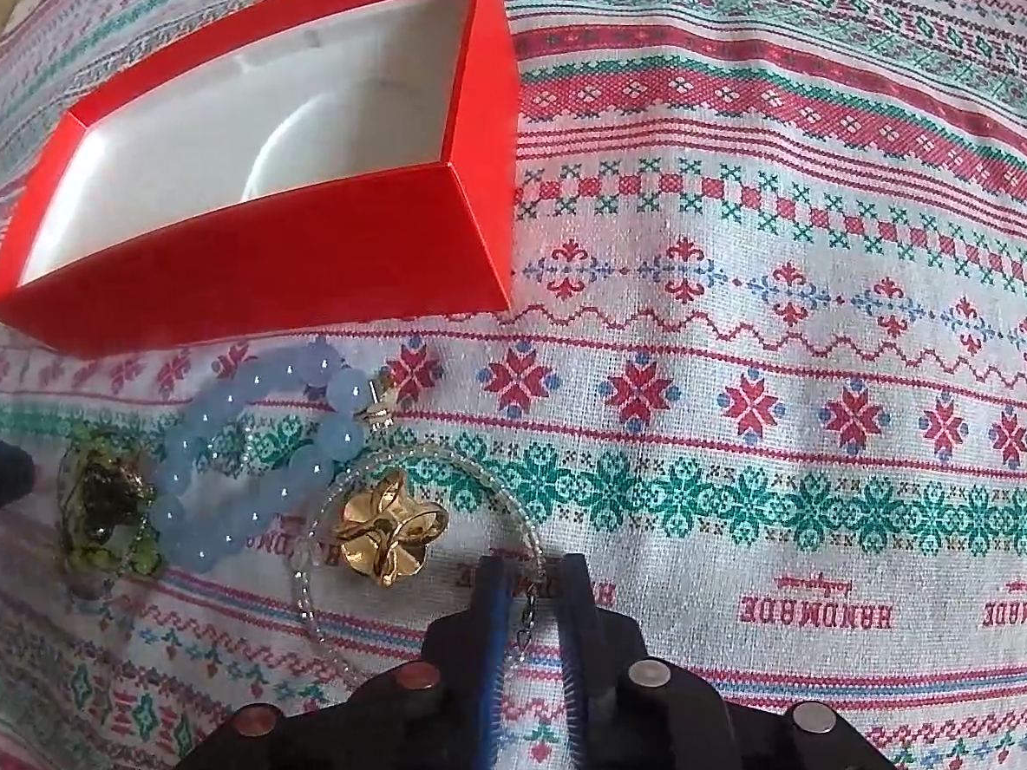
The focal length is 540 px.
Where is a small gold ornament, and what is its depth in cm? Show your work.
Pixel: (384, 529)
Opposite edges: (354, 495), (423, 563)
Size in the image = sqrt((423 - 354)^2 + (563 - 495)^2) = 97 px
Real size ≈ 2.4 cm
Distance = focal length * real size / size in the image = 540 * 2.4 / 97 = 13.4 cm
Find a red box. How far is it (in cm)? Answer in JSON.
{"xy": [369, 204], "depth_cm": 8.8}
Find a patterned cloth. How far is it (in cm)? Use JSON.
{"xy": [852, 364], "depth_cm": 11.8}
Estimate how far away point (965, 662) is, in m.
0.096
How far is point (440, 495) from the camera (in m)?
0.126
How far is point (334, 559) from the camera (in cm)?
12.5
